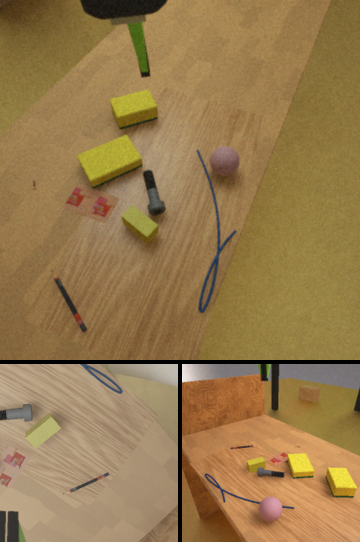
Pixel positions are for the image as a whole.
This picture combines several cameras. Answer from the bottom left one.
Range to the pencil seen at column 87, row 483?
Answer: about 472 millimetres
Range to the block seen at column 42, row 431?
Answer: about 373 millimetres
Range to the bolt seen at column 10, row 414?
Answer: about 353 millimetres
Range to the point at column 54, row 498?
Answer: about 473 millimetres
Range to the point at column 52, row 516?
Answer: about 492 millimetres
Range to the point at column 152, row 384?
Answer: about 1087 millimetres
